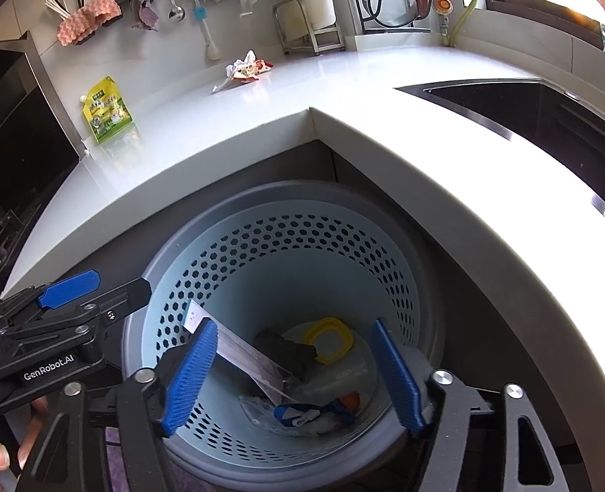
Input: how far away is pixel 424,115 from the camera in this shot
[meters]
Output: Looks like 0.18 meters.
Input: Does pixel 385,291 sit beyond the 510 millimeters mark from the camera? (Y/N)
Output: N
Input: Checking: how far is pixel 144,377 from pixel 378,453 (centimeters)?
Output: Somewhere around 12 centimeters.
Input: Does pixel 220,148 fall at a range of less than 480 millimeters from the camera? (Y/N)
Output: Y
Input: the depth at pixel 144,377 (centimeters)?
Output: Approximately 7 centimeters.
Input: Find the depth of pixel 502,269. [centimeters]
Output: Roughly 10 centimeters.
